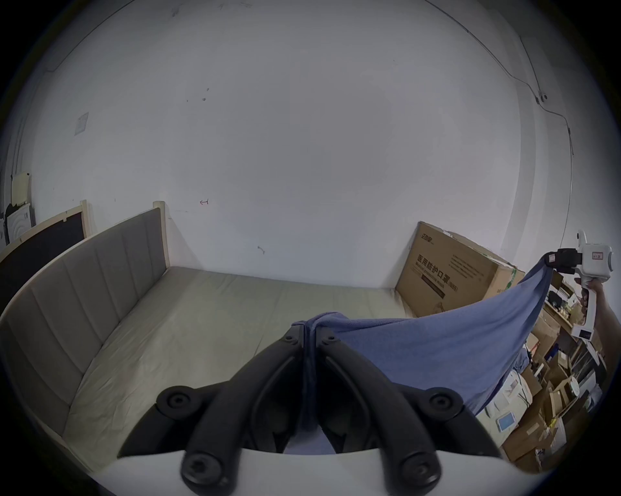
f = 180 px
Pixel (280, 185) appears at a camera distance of 86.3 cm.
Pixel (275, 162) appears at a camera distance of 81.5 cm.
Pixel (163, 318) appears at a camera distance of 55.8 cm.
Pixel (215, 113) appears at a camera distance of 66.4 cm.
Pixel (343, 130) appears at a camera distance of 79.0 cm.
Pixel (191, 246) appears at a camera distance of 91.2 cm.
